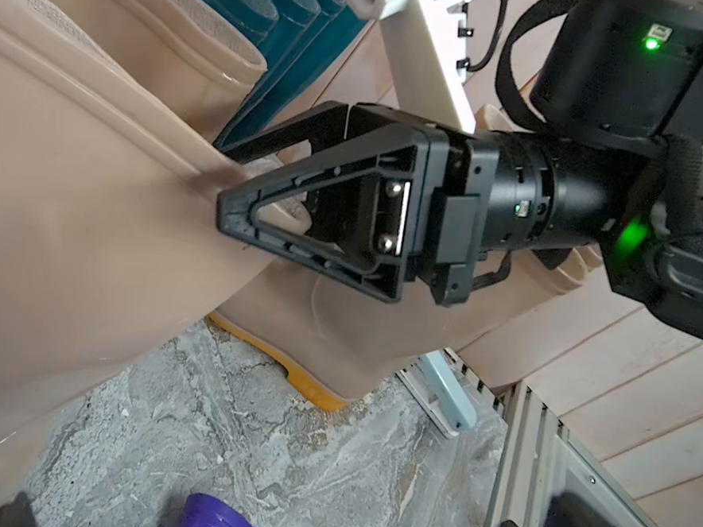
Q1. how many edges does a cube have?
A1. 12 edges

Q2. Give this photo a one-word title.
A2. Gripper

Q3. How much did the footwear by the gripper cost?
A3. The photo doesn't show a price, so I can't tell.

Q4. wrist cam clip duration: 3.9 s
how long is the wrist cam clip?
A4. 3.9 s

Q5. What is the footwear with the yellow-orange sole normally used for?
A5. keeping feet dry

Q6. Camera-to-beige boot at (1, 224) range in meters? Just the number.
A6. 0.181

